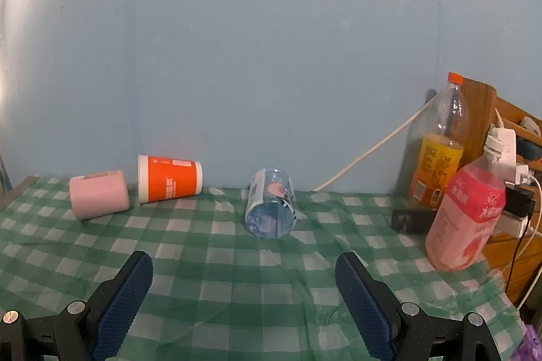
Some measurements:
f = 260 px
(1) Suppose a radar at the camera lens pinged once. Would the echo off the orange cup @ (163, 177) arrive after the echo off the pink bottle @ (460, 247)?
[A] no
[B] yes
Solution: [B]
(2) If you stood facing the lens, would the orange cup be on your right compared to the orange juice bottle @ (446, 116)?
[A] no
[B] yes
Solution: [B]
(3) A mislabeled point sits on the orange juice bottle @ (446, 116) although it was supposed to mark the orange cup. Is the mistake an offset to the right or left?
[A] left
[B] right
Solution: [B]
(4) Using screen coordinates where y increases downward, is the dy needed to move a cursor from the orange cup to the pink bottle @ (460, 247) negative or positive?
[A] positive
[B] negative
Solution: [A]
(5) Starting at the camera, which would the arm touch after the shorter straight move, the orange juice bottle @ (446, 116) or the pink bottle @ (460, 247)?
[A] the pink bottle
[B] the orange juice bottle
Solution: [A]
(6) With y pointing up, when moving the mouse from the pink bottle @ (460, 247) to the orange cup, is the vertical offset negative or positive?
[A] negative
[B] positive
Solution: [B]
